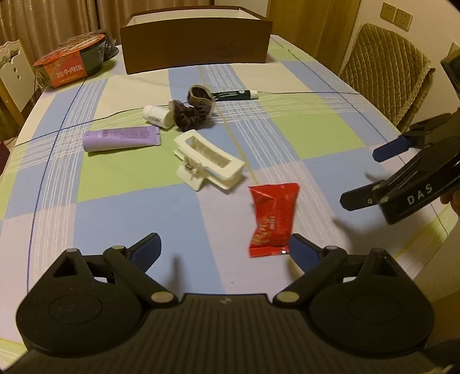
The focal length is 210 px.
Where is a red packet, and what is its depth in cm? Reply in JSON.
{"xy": [273, 200], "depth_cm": 18.9}
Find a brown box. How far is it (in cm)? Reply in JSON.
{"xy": [165, 38], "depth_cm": 36.6}
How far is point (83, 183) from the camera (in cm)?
23.0
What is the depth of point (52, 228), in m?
0.188
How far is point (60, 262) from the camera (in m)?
0.069
